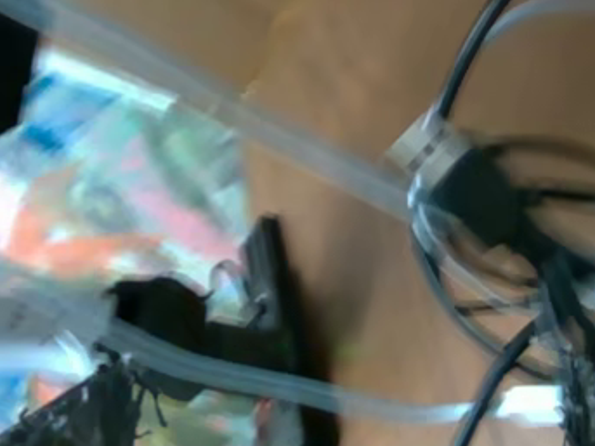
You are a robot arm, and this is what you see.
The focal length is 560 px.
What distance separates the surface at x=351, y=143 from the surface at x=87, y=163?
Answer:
624 millimetres
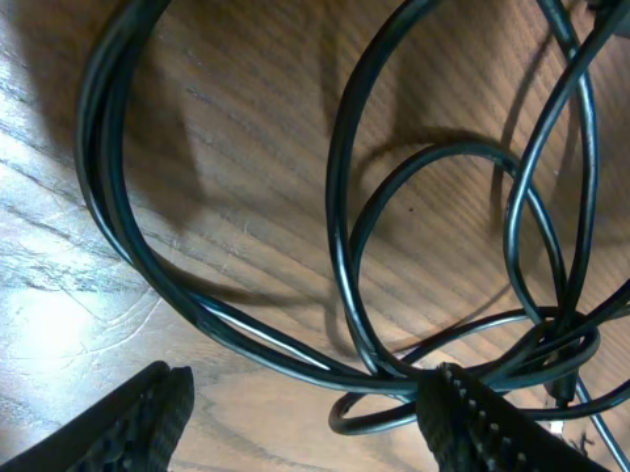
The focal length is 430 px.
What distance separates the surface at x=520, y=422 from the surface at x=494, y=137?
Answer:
97 millimetres
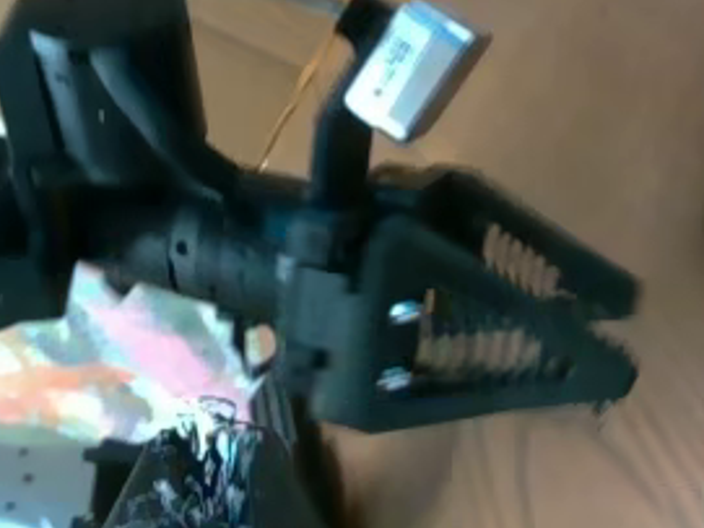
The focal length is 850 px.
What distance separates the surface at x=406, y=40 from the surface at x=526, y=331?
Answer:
95 millimetres
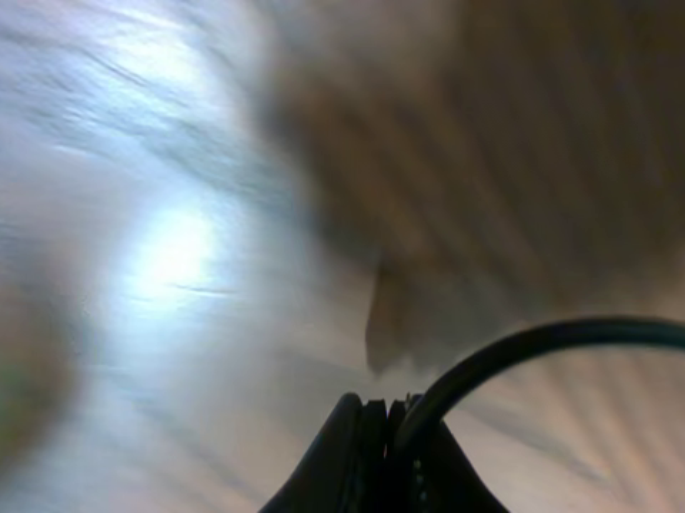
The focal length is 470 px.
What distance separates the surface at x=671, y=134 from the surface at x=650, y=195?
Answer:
12 millimetres
